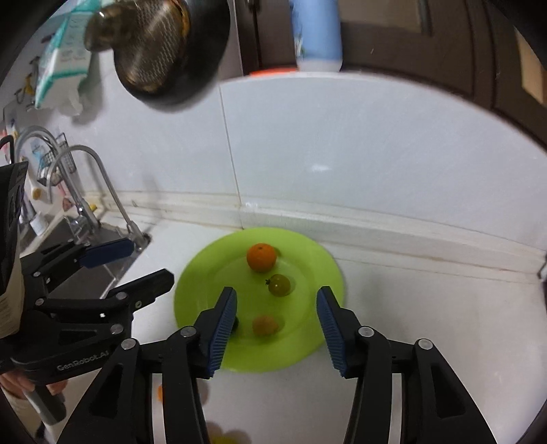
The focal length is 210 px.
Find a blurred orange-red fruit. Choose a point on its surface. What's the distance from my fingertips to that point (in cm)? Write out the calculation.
Where the fingertips would meet: at (278, 292), depth ~ 12.9 cm
Blurred orange-red fruit: at (265, 325), depth ~ 22.2 cm
Forward = object depth - fingertip depth = 22.2 - 12.9 = 9.3 cm
Right of the fingertips ~ -1.3 cm
Down from the fingertips ~ 6.6 cm
Total distance = sqrt(forward**2 + right**2 + down**2) = sqrt(9.3**2 + (-1.3)**2 + 6.6**2) = 11.5 cm
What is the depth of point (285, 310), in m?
0.246
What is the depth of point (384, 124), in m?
0.200
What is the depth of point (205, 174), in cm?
33.4
